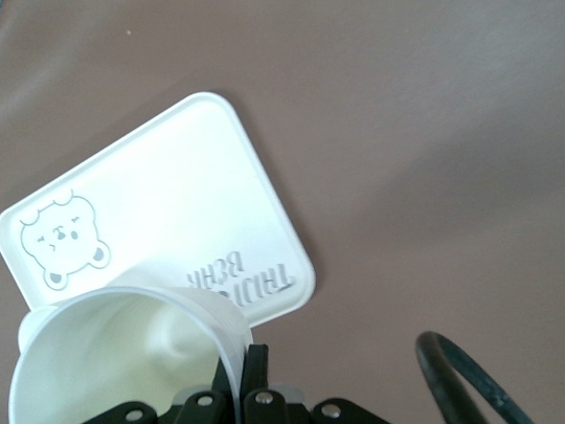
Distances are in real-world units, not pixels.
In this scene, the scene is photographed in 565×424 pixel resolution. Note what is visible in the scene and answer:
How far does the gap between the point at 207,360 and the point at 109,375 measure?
49 mm

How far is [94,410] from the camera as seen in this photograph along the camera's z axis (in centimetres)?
18.6

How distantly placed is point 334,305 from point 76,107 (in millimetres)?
321

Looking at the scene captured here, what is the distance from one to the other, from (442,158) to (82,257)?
0.368m

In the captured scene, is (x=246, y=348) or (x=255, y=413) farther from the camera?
(x=246, y=348)

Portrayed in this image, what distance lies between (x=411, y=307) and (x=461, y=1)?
26.0 centimetres

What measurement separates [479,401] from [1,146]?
0.533 metres

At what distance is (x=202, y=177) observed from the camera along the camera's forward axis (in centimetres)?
38.5

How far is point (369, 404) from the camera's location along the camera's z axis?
1.262ft

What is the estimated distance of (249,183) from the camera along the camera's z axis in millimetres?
377

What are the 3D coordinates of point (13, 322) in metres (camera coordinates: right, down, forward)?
(-0.310, 0.127, 0.450)

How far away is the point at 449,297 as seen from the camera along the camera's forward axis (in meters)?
0.360

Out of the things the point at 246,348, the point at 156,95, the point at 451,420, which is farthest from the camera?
the point at 156,95

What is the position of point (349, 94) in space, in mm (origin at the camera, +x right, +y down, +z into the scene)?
(58, -102, 355)

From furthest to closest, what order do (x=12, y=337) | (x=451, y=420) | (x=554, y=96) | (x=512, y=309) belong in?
(x=12, y=337) → (x=512, y=309) → (x=554, y=96) → (x=451, y=420)

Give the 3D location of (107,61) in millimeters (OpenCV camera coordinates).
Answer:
(-171, -147, 390)

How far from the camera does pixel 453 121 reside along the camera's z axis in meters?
0.342

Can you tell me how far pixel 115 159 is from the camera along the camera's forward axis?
1.311 ft

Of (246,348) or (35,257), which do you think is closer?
(246,348)

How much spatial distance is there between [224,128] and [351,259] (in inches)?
6.59

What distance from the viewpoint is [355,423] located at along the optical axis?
104 mm

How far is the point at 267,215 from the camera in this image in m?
0.378
